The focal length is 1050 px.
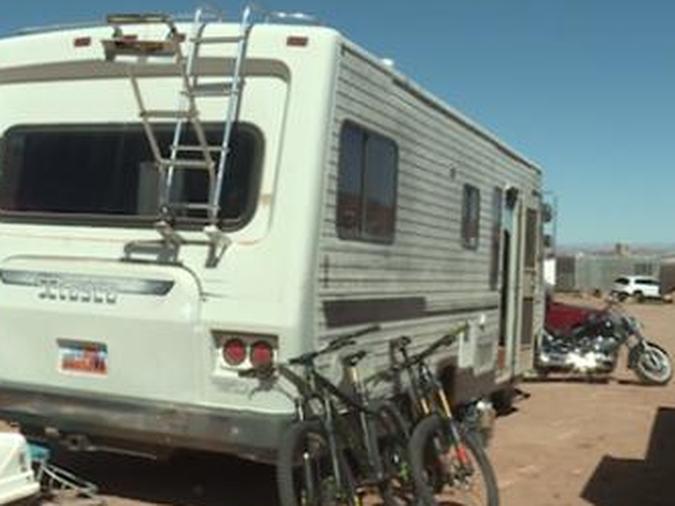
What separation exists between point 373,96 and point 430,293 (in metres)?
1.88

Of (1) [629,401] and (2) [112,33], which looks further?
(1) [629,401]

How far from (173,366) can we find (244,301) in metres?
0.55

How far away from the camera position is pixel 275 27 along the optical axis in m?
5.64

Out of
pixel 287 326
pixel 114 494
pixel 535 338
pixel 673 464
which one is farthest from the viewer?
pixel 535 338

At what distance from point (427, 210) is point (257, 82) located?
2158 millimetres

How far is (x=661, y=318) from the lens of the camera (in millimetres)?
31296

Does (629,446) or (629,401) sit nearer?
(629,446)

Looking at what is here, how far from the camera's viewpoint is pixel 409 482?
6.13m

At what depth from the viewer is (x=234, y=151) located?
5.66 metres

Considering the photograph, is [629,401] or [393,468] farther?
[629,401]

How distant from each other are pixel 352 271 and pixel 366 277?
270mm

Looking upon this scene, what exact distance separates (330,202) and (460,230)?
2945 millimetres

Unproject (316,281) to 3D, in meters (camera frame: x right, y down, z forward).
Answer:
(-0.11, 0.15, 5.45)

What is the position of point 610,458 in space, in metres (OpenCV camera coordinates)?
(2.19, 1.66, 8.74)

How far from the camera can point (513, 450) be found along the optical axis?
352 inches

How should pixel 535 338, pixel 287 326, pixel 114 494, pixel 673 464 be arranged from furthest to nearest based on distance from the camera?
pixel 535 338 → pixel 673 464 → pixel 114 494 → pixel 287 326

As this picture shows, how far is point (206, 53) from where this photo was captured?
18.7ft

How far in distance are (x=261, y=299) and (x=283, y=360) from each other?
1.09ft

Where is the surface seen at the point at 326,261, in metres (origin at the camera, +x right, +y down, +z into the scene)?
(-0.06, 0.04, 5.59)

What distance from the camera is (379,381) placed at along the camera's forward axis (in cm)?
636

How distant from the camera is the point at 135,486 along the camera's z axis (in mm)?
6590

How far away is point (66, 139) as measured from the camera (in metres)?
6.13
